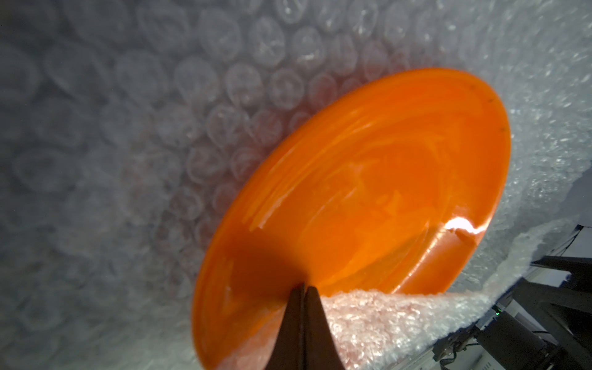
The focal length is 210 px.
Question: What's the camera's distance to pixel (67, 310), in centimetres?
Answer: 6.3

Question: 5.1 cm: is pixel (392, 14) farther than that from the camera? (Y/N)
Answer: Y

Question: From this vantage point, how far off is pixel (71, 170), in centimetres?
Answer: 4.9

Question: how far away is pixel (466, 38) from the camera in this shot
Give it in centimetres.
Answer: 7.8

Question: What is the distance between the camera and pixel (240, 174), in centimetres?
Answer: 6.7

